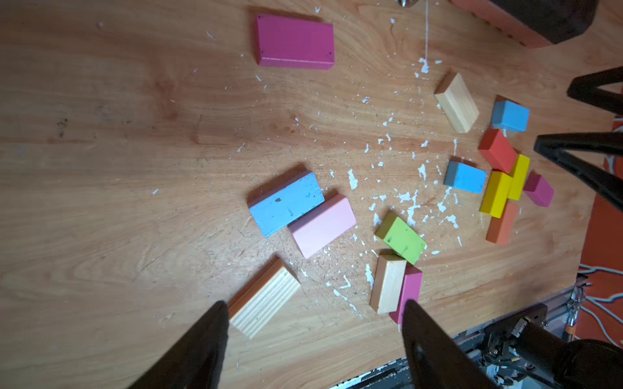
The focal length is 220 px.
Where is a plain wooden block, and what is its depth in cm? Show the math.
Pixel: (453, 95)
Endpoints: (443, 78), (471, 127)
Size in the image = sqrt((471 - 443)^2 + (127 - 78)^2) = 56 px
True size ≈ 6.3 cm
Depth = focal length * true size / size in the image = 220 * 6.3 / 56 = 24.8 cm
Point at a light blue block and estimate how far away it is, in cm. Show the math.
Pixel: (284, 204)
Endpoints: (255, 221), (318, 185)
Size in the image = sqrt((318 - 255)^2 + (221 - 185)^2) = 73 px
True size ≈ 5.9 cm
Depth = focal length * true size / size in the image = 220 * 5.9 / 73 = 17.8 cm
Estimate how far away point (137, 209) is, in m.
0.150
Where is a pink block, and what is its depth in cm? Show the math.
Pixel: (329, 219)
Endpoints: (296, 243), (350, 205)
Size in the image = sqrt((350 - 296)^2 + (243 - 205)^2) = 66 px
True size ≈ 5.9 cm
Depth = focal length * true size / size in the image = 220 * 5.9 / 66 = 19.7 cm
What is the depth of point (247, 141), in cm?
17.2
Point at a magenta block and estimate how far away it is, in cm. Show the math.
Pixel: (295, 42)
Endpoints: (258, 39), (333, 44)
Size in the image = sqrt((333 - 258)^2 + (44 - 39)^2) = 75 px
True size ≈ 5.9 cm
Depth = focal length * true size / size in the image = 220 * 5.9 / 75 = 17.3 cm
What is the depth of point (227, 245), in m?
0.180
